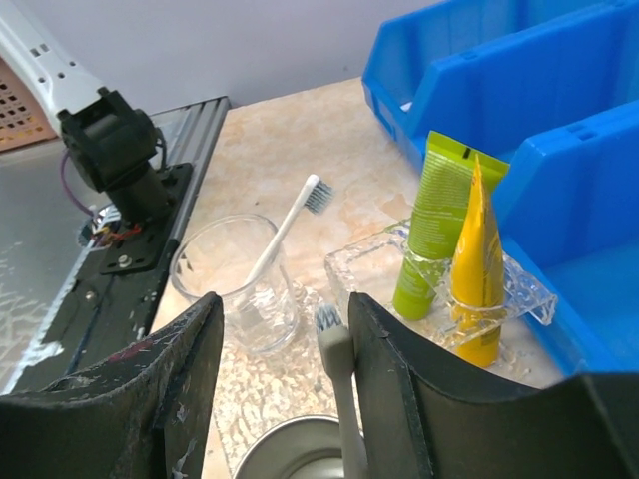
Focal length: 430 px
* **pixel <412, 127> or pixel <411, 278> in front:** pixel <411, 278>
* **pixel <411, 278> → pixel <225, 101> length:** 56.7 cm
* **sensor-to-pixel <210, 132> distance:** 66.9 cm
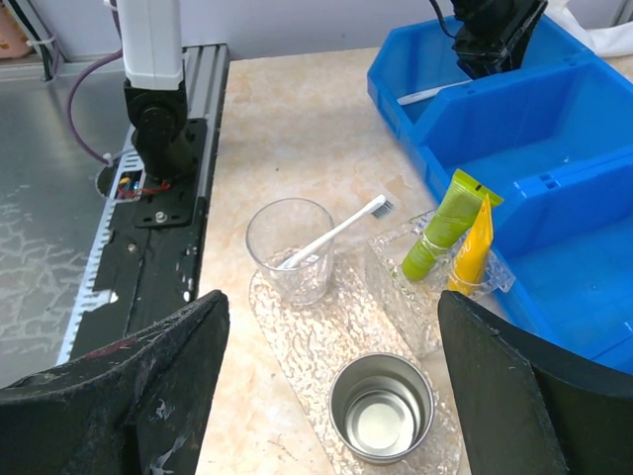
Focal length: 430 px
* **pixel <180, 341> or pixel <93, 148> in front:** pixel <180, 341>
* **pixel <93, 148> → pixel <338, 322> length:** 45.2 cm
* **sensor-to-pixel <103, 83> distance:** 73.0 cm
